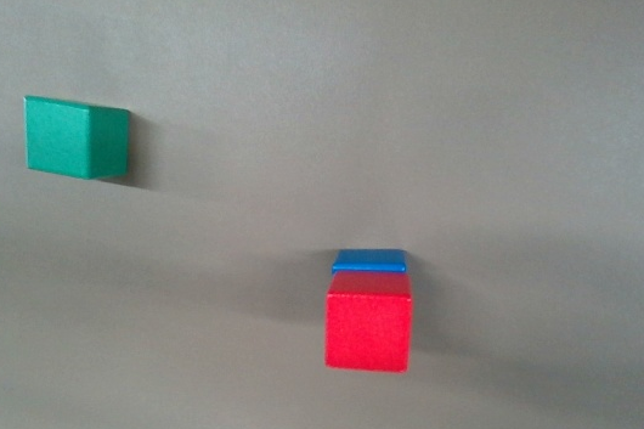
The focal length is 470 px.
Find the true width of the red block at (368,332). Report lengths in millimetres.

~49 millimetres

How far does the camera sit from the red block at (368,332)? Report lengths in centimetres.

~27.6 centimetres

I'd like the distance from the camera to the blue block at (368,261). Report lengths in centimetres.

~32.3 centimetres

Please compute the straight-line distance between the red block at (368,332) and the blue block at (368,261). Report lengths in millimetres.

~64 millimetres

